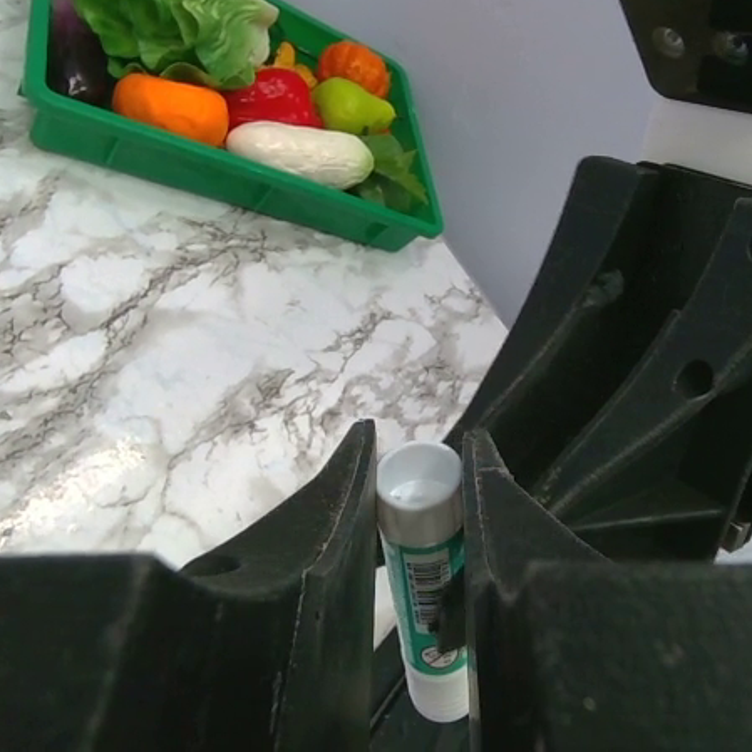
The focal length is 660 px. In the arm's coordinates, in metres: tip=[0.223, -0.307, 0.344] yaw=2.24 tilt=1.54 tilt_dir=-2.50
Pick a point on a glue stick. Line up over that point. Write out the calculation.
Glue stick: at (421, 501)
Where the gripper would land: (49, 677)
Error right in the image: about -0.024 m (as if seen from straight overhead; perspective puts the point's pixel right of the landing spot)
Error up in the image: about -0.033 m (as if seen from straight overhead; perspective puts the point's pixel above the landing spot)
Image right, in the arm's axes = (cos(yaw), sin(yaw)) = (cos(2.24), sin(2.24)) = (-0.620, 0.784)
Image up, in the arm's axes = (-sin(yaw), cos(yaw)) = (-0.784, -0.620)
Move = error right * image right + error up * image up = -0.024 * (-0.620, 0.784) + (-0.033) * (-0.784, -0.620) = (0.041, 0.002) m
Goal = tip + move = (0.223, -0.307) + (0.041, 0.002) = (0.264, -0.305) m
Distance to move = sqrt(0.041^2 + 0.002^2) = 0.041 m
Already lined up (within 0.02 m)? 0.041 >= 0.02, so no
